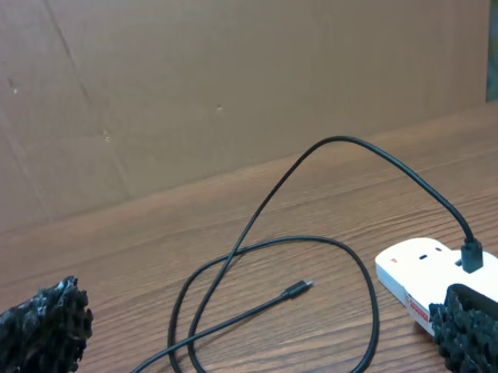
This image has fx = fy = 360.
Query: What's the distance from the claw tips to the black plug seen at (x=470, y=251)? (in mm) Roughly is fine.
Result: Close to 221 mm.
